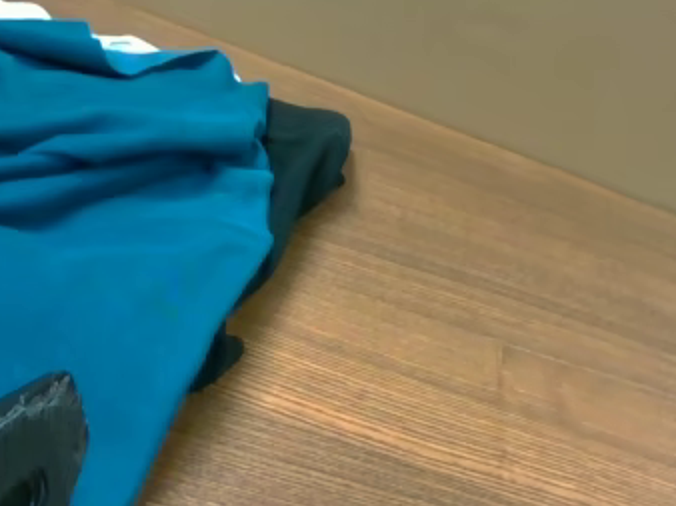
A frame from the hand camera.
how much to nudge the hand left or right for the black garment located at (311, 135)
In centimetres, please. Just the number. Use signs: + is left.
6.5
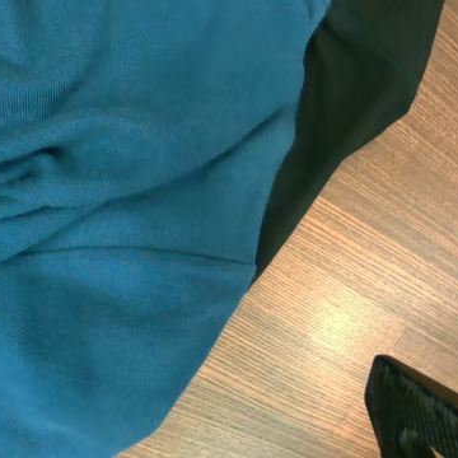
how much to nudge the hand left or right for the black garment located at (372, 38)
In centimetres, please. Just the number. Use signs: + is left.
-10.7
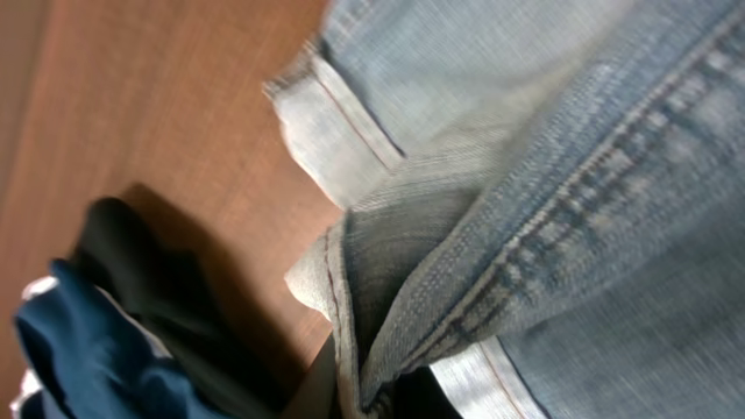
how much to nudge the hand left or right for the black garment located at (151, 277)
In centimetres, please. Just the number. Use signs: + is left.
10.4
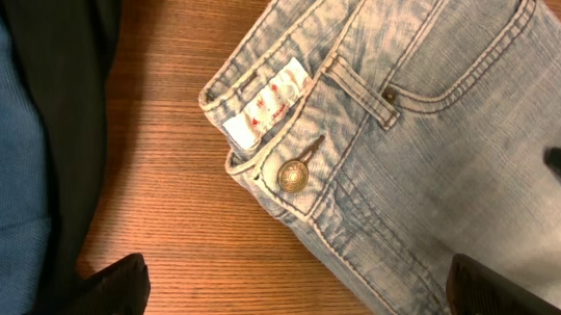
how much to nudge the hand left or right for the black garment located at (56, 0)
In centimetres, please. Just the number. Use signs: + is left.
10.5
